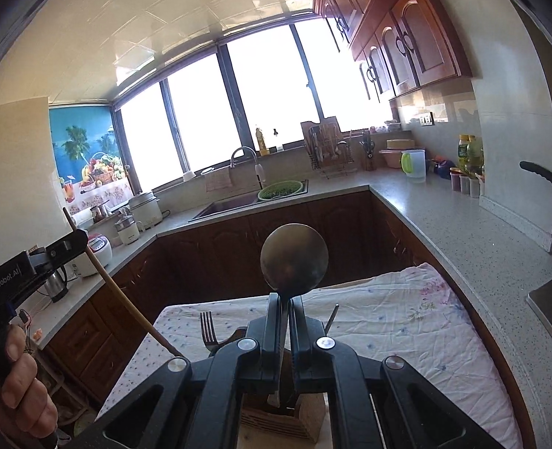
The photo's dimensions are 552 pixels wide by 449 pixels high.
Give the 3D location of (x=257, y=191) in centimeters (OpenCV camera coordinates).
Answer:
(-14.2, -25.8, 174.3)

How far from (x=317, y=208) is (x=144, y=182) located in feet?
6.32

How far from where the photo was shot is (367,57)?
1.11 meters

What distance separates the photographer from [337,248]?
1.31 m

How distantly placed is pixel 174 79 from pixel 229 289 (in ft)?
6.66

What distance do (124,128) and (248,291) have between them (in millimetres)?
2188

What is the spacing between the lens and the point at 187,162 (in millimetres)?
2027

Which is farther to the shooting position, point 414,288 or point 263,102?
point 263,102

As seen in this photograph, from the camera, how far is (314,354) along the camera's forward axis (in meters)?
0.07

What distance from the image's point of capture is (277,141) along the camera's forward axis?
5.746ft

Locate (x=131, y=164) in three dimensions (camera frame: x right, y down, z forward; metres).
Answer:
(-1.569, -0.683, 2.052)

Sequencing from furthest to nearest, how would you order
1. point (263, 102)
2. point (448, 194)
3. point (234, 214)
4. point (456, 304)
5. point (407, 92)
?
1. point (263, 102)
2. point (234, 214)
3. point (407, 92)
4. point (448, 194)
5. point (456, 304)

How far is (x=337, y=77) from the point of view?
157.4 centimetres

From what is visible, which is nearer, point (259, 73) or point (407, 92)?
point (407, 92)

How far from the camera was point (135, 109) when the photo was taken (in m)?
1.86

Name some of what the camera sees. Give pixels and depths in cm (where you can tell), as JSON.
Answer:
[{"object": "metal spoon", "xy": [294, 257], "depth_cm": 9.7}, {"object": "fork", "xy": [207, 329], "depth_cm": 26.3}, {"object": "flowered white cloth", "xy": [387, 320], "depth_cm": 37.9}, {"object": "thin metal utensil", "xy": [331, 317]}]

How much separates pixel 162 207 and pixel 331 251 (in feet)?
5.34

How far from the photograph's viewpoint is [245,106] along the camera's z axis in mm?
1773
